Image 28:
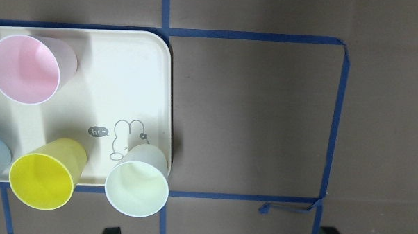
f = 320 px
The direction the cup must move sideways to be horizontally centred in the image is right.
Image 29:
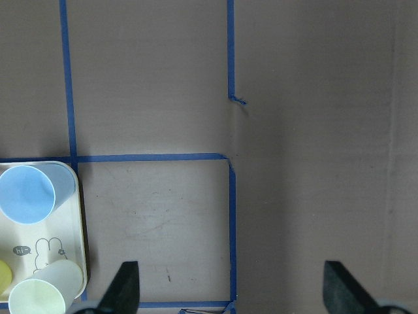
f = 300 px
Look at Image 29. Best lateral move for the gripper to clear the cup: right.
